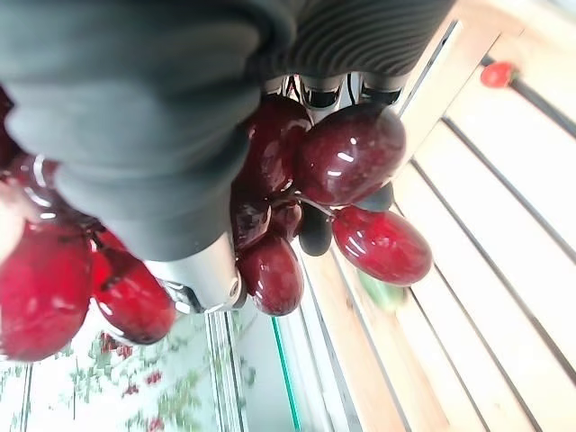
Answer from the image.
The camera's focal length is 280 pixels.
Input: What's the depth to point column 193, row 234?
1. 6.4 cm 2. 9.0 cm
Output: 1
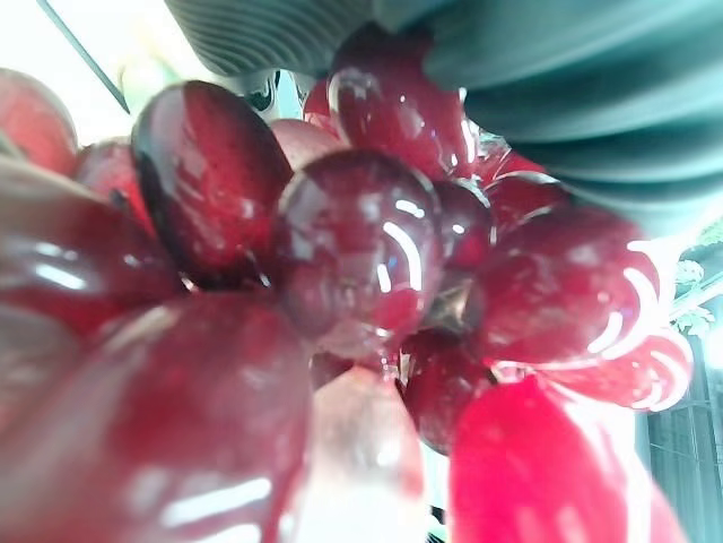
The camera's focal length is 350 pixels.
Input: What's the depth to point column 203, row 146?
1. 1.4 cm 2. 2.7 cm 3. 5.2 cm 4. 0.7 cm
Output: 3
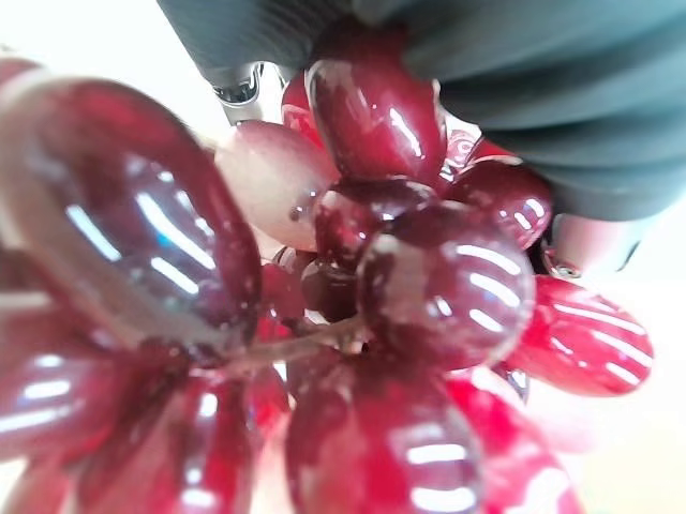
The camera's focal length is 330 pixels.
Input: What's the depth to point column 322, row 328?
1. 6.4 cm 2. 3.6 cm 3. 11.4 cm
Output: 1
